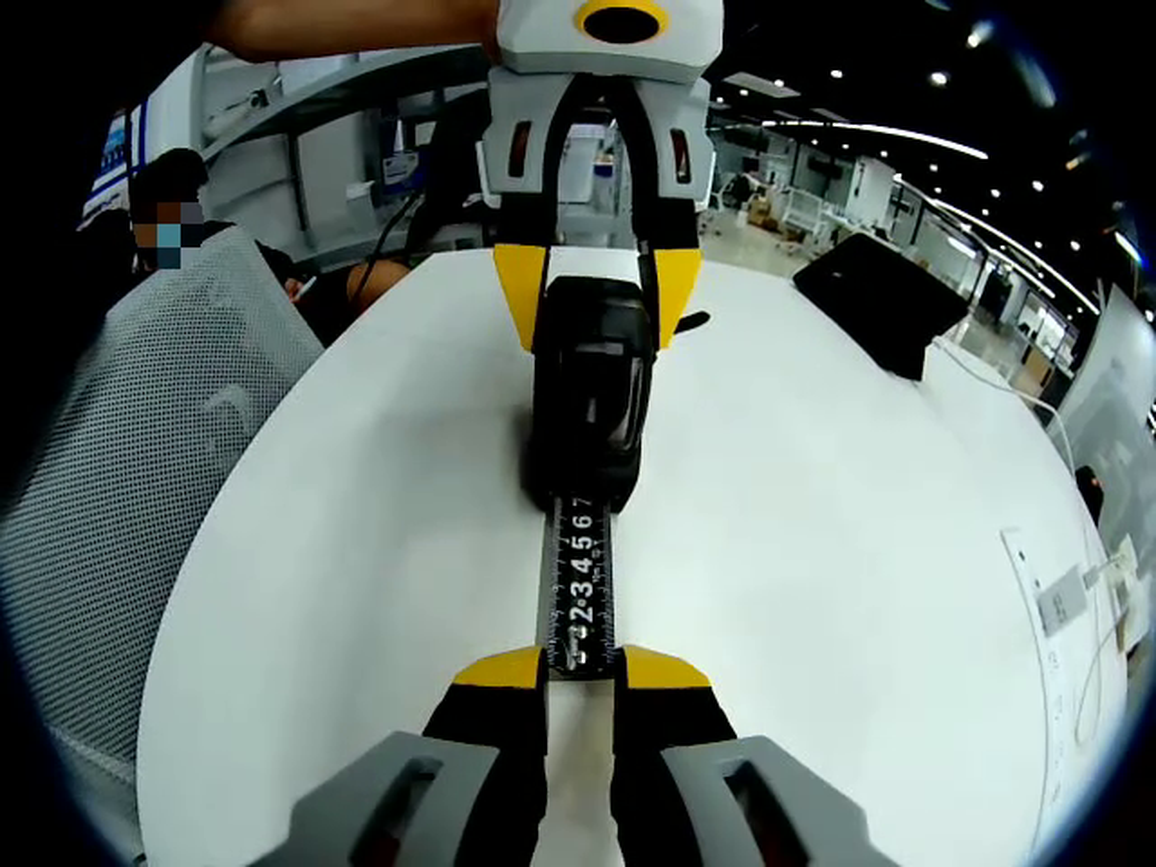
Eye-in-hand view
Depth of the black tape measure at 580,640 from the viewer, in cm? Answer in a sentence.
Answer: The distance between the lens and the black tape measure at 580,640 is 12.1 cm.
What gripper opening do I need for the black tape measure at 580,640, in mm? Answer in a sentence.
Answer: A grasp on the black tape measure at 580,640 requires a jaw opening of about 21 mm.
